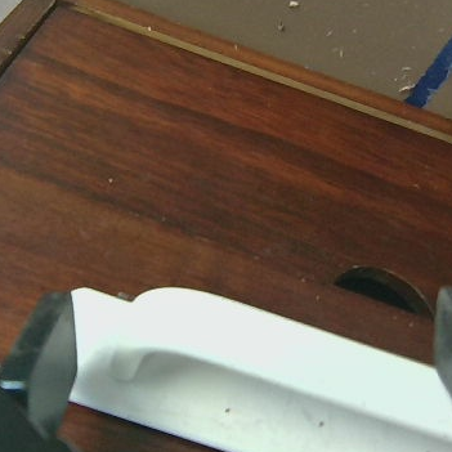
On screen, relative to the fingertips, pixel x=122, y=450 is lower.
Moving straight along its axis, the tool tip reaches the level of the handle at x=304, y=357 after 0.7 centimetres.
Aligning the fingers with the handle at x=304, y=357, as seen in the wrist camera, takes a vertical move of 2.2 centimetres down.
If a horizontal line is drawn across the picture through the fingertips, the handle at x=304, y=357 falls below it.
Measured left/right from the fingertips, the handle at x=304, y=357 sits 1.5 centimetres to the right.
